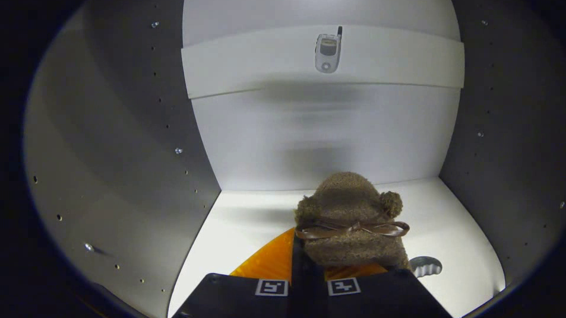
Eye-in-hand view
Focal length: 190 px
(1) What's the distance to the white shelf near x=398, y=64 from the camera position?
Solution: 6.2 inches
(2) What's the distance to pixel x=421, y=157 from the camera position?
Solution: 8.8 inches
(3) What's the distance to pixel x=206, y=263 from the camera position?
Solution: 6.9 inches
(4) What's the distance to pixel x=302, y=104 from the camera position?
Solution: 8.0 inches
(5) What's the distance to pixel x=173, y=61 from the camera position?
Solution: 6.6 inches
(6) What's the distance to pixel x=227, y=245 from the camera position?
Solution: 8.0 inches
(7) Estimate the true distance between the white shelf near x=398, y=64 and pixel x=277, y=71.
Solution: 5.2 inches
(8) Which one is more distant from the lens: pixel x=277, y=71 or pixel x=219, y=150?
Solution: pixel x=219, y=150
